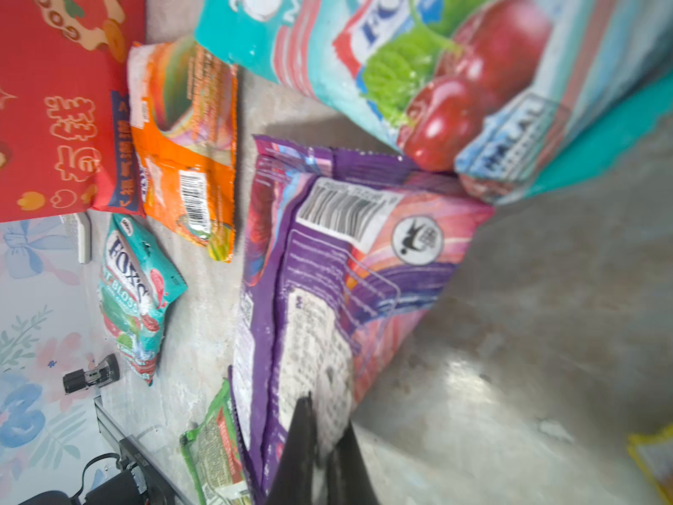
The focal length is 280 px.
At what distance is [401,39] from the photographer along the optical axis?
65 millimetres

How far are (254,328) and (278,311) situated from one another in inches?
0.99

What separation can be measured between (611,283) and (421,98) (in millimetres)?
75

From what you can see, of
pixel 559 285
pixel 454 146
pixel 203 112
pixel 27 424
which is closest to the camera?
pixel 454 146

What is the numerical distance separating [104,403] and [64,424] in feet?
0.400

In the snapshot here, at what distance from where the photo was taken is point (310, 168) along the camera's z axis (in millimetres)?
114

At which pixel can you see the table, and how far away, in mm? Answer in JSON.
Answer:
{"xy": [574, 305], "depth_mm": 90}

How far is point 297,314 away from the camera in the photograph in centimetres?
10.8

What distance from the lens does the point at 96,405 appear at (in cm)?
58.6

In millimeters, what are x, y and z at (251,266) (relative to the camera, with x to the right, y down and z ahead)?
(-43, 6, 138)

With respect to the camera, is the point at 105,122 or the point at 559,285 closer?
the point at 559,285

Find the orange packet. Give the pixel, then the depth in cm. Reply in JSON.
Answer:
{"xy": [189, 144], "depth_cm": 15.8}

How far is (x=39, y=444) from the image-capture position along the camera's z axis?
0.526 metres

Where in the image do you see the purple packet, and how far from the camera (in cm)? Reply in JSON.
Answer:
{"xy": [334, 271], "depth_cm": 9.0}

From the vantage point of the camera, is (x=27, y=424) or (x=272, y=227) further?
(x=27, y=424)

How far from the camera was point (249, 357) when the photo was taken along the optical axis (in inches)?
5.53

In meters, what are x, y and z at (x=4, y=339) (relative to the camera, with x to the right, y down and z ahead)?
(-0.621, 0.153, 0.497)

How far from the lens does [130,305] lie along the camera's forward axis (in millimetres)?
276

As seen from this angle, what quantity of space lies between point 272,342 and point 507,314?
0.090 metres

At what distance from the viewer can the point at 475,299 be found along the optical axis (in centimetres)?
10.6

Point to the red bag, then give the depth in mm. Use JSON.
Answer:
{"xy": [29, 109], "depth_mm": 176}
